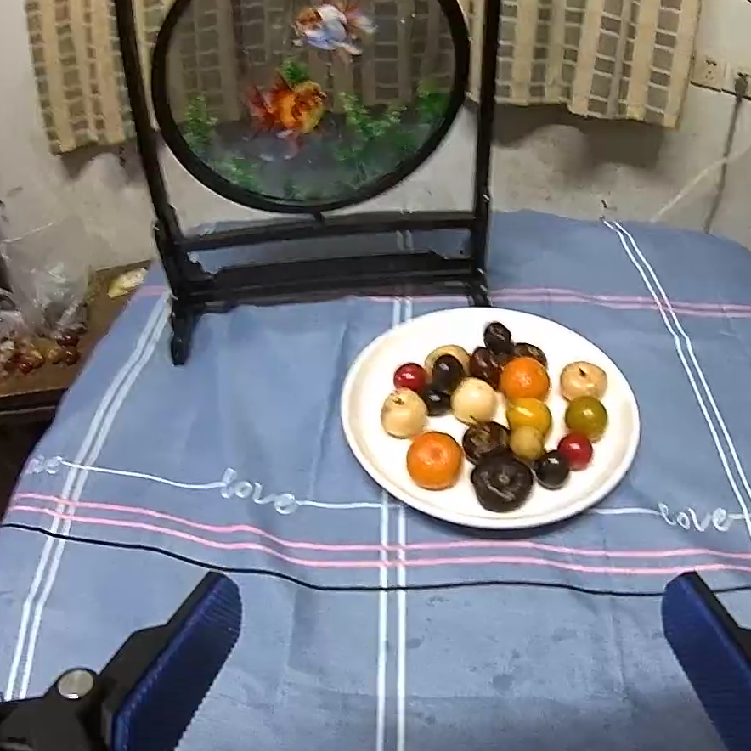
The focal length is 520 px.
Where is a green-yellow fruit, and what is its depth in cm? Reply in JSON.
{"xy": [588, 416], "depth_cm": 42.9}
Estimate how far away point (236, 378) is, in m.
0.498
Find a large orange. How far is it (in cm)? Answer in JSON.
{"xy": [433, 459], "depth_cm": 39.6}
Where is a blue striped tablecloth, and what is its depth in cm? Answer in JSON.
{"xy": [280, 415], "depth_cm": 46.7}
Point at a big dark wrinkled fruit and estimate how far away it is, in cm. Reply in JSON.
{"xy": [503, 482], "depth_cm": 39.4}
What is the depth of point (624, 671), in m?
0.322
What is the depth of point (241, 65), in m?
0.366
